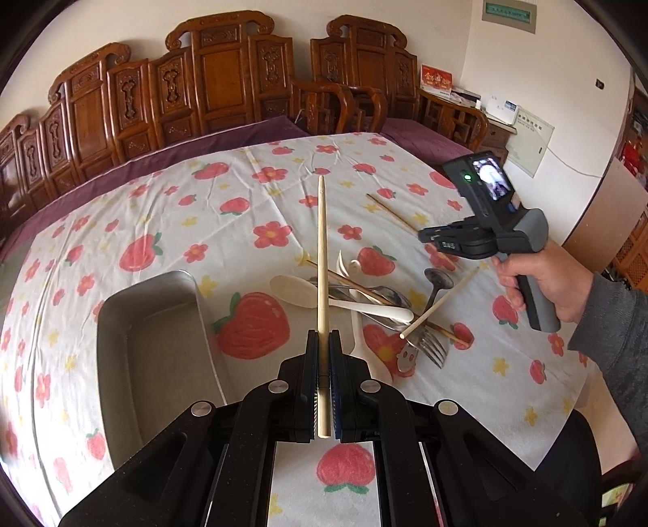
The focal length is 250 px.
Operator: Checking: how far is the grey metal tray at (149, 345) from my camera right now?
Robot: The range from the camera to the grey metal tray at (149, 345) is 21.6 cm.
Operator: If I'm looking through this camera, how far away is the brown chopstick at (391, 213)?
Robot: The brown chopstick at (391, 213) lies at roughly 38.6 cm from the camera.
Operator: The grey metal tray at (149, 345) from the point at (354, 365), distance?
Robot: The actual distance between the grey metal tray at (149, 345) and the point at (354, 365) is close to 23.9 cm.
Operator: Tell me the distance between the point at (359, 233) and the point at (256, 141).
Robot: The straight-line distance between the point at (359, 233) and the point at (256, 141) is 73.9 cm.
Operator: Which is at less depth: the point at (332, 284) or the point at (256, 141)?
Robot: Comparing the point at (332, 284) with the point at (256, 141), the nearer to the camera is the point at (332, 284).
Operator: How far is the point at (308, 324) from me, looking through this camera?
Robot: Seen from the camera, the point at (308, 324) lies at a depth of 25.5 cm.
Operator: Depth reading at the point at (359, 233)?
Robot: The distance between the lens and the point at (359, 233) is 34.9 cm.
